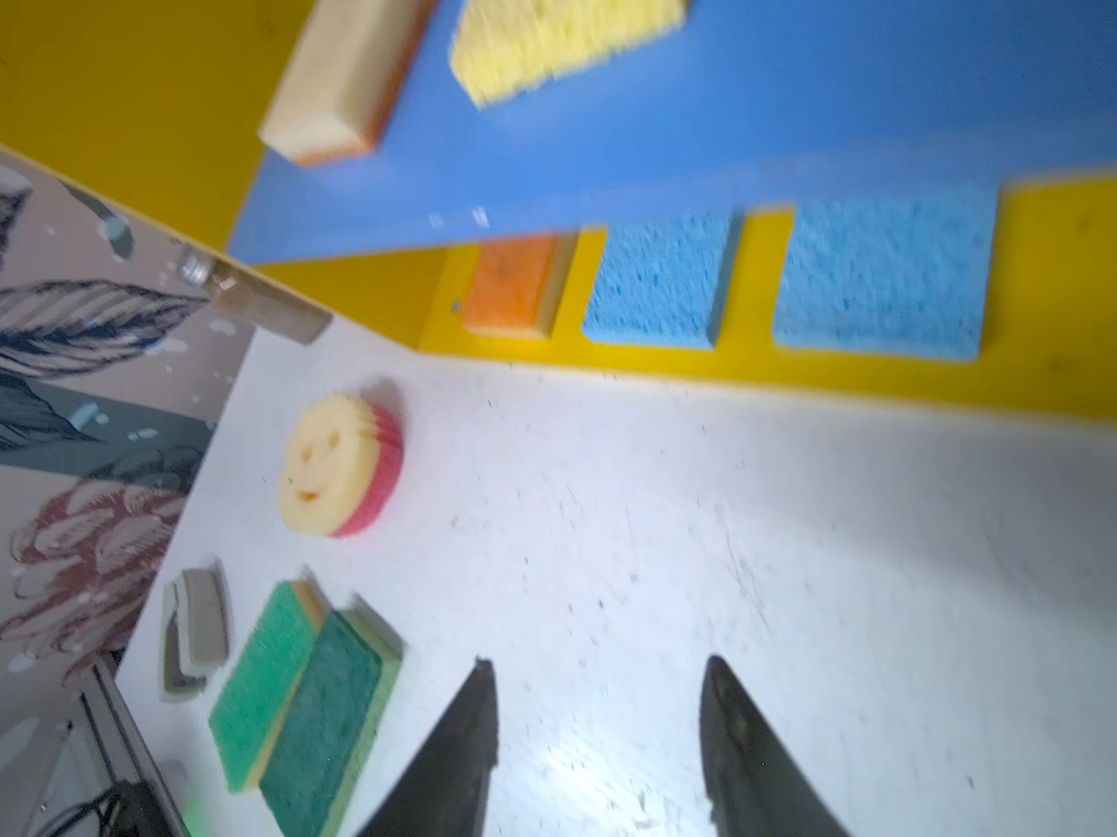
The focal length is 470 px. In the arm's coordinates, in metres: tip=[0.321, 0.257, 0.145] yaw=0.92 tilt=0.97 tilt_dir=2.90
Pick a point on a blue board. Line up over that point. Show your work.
Blue board: at (794, 99)
Spot straight below the gripper: (751, 644)
Gap right in the picture ~ 0.055 m
Gap up in the picture ~ 0.104 m
Picture right, in the arm's axes = (cos(yaw), sin(yaw)) = (cos(0.92), sin(0.92)) = (0.606, 0.796)
Picture up, in the arm's axes = (-sin(yaw), cos(yaw)) = (-0.796, 0.606)
Move = gap right * picture right + gap up * picture up = 0.055 * (0.606, 0.796) + 0.104 * (-0.796, 0.606) = (-0.049, 0.107) m
New position = tip + move = (0.321, 0.257) + (-0.049, 0.107) = (0.272, 0.364) m
Length of the move = sqrt((-0.049)**2 + 0.107**2) = 0.118 m
Lined up before the move (within 0.02 m)? 0.118 >= 0.02, so no
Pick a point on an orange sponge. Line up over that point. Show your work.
Orange sponge: at (510, 306)
Spot straight below the gripper: (751, 644)
Gap right in the picture ~ -0.118 m
Gap up in the picture ~ 0.181 m
Picture right, in the arm's axes = (cos(yaw), sin(yaw)) = (cos(0.92), sin(0.92)) = (0.606, 0.796)
Picture up, in the arm's axes = (-sin(yaw), cos(yaw)) = (-0.796, 0.606)
Move = gap right * picture right + gap up * picture up = -0.118 * (0.606, 0.796) + 0.181 * (-0.796, 0.606) = (-0.216, 0.016) m
New position = tip + move = (0.321, 0.257) + (-0.216, 0.016) = (0.105, 0.273) m
Length of the move = sqrt((-0.216)**2 + 0.016**2) = 0.217 m
Lined up before the move (within 0.02 m)? 0.217 >= 0.02, so no
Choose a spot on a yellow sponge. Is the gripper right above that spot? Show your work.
Yellow sponge: at (524, 41)
Spot straight below the gripper: (751, 644)
Gap right in the picture ~ -0.008 m
Gap up in the picture ~ 0.154 m
Picture right, in the arm's axes = (cos(yaw), sin(yaw)) = (cos(0.92), sin(0.92)) = (0.606, 0.796)
Picture up, in the arm's axes = (-sin(yaw), cos(yaw)) = (-0.796, 0.606)
Move = gap right * picture right + gap up * picture up = -0.008 * (0.606, 0.796) + 0.154 * (-0.796, 0.606) = (-0.127, 0.087) m
New position = tip + move = (0.321, 0.257) + (-0.127, 0.087) = (0.194, 0.344) m
Length of the move = sqrt((-0.127)**2 + 0.087**2) = 0.154 m
Lined up (within 0.02 m)? 0.154 >= 0.02, so no
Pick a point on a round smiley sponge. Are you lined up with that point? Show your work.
Round smiley sponge: at (343, 448)
Spot straight below the gripper: (751, 644)
Gap right in the picture ~ -0.267 m
Gap up in the picture ~ 0.117 m
Picture right, in the arm's axes = (cos(yaw), sin(yaw)) = (cos(0.92), sin(0.92)) = (0.606, 0.796)
Picture up, in the arm's axes = (-sin(yaw), cos(yaw)) = (-0.796, 0.606)
Move = gap right * picture right + gap up * picture up = -0.267 * (0.606, 0.796) + 0.117 * (-0.796, 0.606) = (-0.255, -0.142) m
New position = tip + move = (0.321, 0.257) + (-0.255, -0.142) = (0.066, 0.115) m
Length of the move = sqrt((-0.255)**2 + (-0.142)**2) = 0.292 m
Lined up (within 0.02 m)? 0.292 >= 0.02, so no
